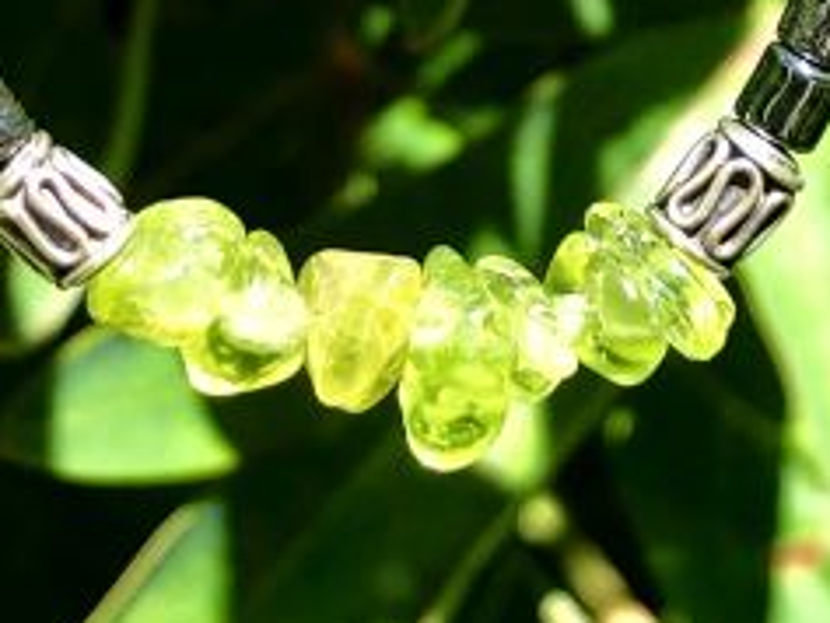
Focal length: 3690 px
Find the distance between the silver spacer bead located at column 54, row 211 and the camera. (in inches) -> 7.4 in
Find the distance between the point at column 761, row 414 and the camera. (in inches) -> 8.8 in
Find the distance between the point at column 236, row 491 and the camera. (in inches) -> 8.4 in
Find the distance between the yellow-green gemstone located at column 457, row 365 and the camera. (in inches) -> 7.3 in
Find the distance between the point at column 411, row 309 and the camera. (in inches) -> 7.4 in
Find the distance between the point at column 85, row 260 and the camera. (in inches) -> 7.4 in
